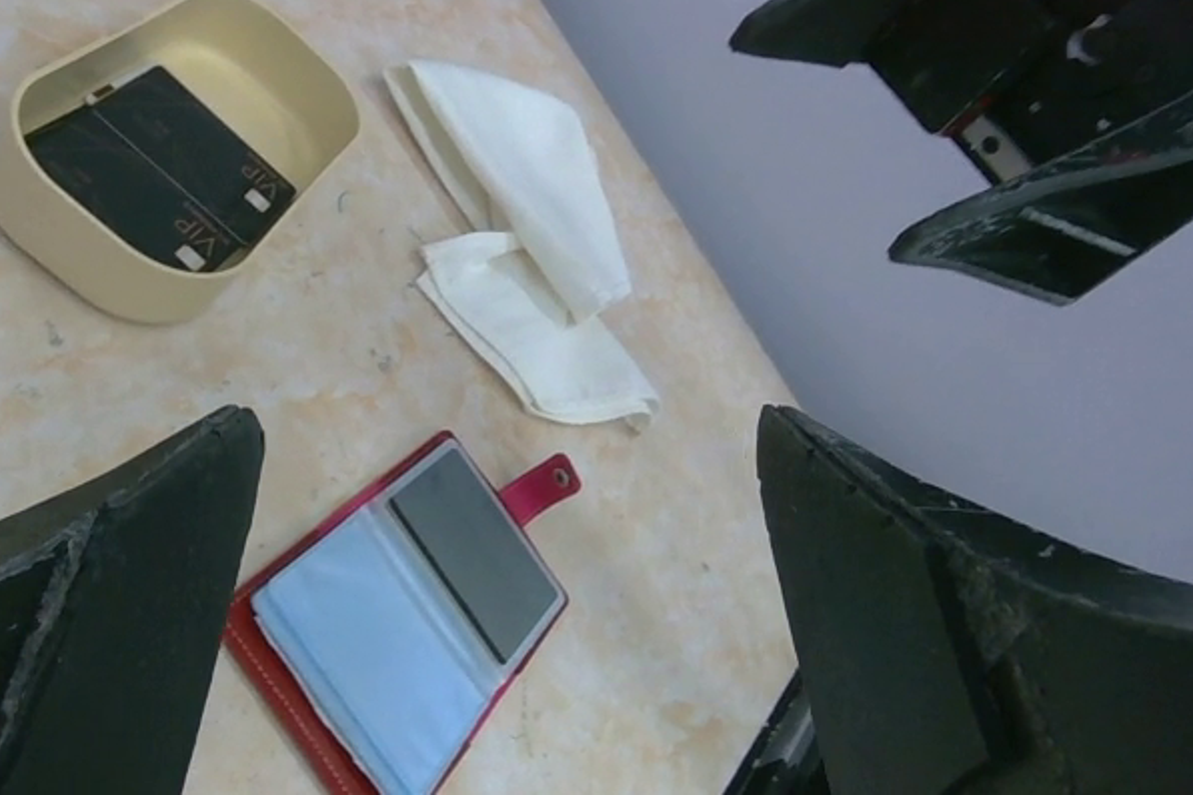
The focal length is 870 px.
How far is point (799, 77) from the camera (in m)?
0.80
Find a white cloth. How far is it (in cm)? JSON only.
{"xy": [499, 135], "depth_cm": 58.0}
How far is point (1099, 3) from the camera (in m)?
0.26
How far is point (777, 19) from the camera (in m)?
0.27
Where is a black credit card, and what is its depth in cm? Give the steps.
Location: (451, 513)
Edge pixels: (423, 471), (532, 629)
Size in the image = sqrt((532 - 423)^2 + (629 - 471)^2) = 192 px
Actual size: about 8.5 cm
Depth = focal length * actual size / size in the image = 870 * 8.5 / 192 = 38.5 cm
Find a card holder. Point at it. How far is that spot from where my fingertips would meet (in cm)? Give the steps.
Where the fingertips would meet: at (504, 427), depth: about 14.9 cm
Card holder: at (369, 629), depth: about 32.8 cm
Ahead = object depth - fingertip depth = 32.8 - 14.9 = 17.9 cm
Right of the fingertips: about -5.1 cm
Down from the fingertips: about 10.0 cm
Distance = sqrt(ahead^2 + right^2 + down^2) = sqrt(17.9^2 + (-5.1)^2 + 10.0^2) = 21.1 cm
